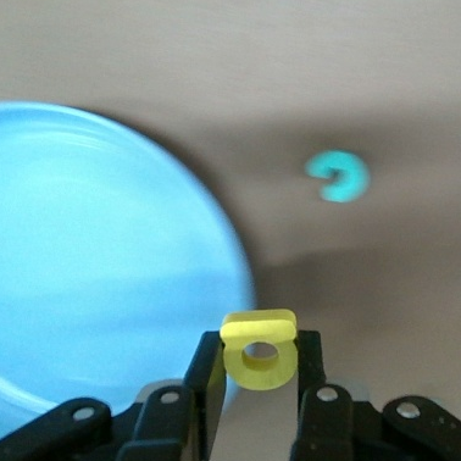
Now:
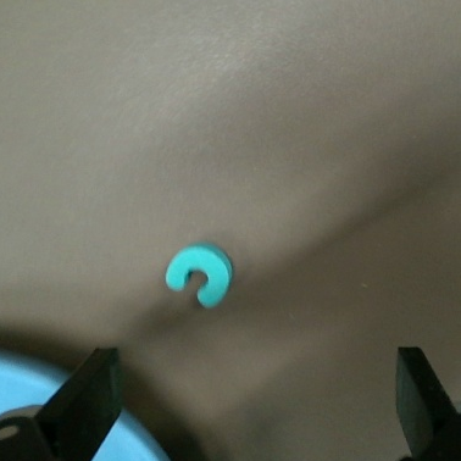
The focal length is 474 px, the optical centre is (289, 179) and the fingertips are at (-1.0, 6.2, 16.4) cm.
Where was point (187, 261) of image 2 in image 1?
[336, 162]
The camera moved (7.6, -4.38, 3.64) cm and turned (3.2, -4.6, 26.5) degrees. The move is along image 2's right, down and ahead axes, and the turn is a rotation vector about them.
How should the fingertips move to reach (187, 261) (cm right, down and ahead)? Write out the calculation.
In image 1: (336, 162)
Lens distortion: small
With the camera's turn undone = (336, 162) rotated by (-3.2, 4.6, -26.5) degrees = (367, 159)
Shift in x = 367 - 187 = 180 px
Pixels from centre = 367 - 289 = 78 px
Depth = (focal length · move right - pixels from centre · move ahead) / shift = (474 · 7.6 - 78 · 3.64) / 180 = (3602.4 - 283.92) / 180 = 3318.48 / 180 = 18.4 cm
Right of the camera = (x - centre x) · depth / focal length = (187 - 289) · 18.4 / 474 = -4.0 cm
Down from the camera = (y - centre y) · depth / focal length = (261 - 179) · 18.4 / 474 = 3.2 cm
From the fingertips = (right, down, depth) - fingertips = (-4.0, 3.2, 18.4) - (-1.0, 6.2, 16.4) = (-3.0, -3.0, 2.0) cm
Would the fingertips close on that exact spot? no
